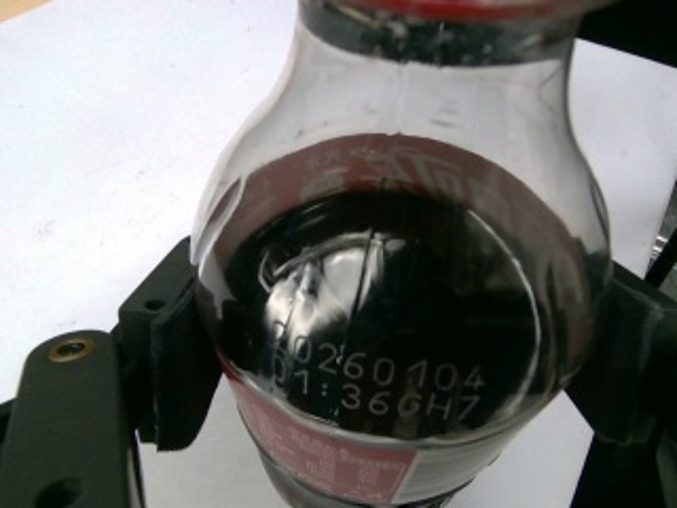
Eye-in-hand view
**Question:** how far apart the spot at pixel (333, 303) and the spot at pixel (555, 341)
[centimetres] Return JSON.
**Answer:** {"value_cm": 3.4}

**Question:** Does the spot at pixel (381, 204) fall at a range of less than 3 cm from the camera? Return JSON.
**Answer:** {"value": false}

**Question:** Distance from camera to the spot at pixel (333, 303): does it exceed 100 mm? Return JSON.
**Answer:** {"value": false}

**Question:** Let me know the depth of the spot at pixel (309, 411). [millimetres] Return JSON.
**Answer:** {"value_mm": 68}

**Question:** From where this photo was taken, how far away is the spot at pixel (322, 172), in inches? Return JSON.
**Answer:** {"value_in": 2.6}

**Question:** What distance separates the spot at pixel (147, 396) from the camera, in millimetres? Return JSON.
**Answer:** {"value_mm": 78}

